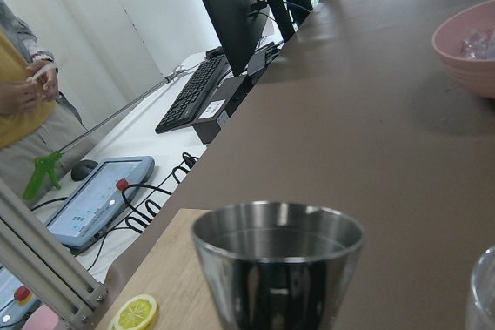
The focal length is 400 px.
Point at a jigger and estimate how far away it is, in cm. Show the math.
Position in the image: (275, 277)
Endpoints: (204, 278), (350, 278)
Size in the image = 350 - 204 = 146 px
True size: about 6.6 cm
Depth = focal length * true size / size in the image = 400 * 6.6 / 146 = 18.1 cm
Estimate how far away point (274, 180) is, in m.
0.647
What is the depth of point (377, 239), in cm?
47.4
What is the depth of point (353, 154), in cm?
61.6
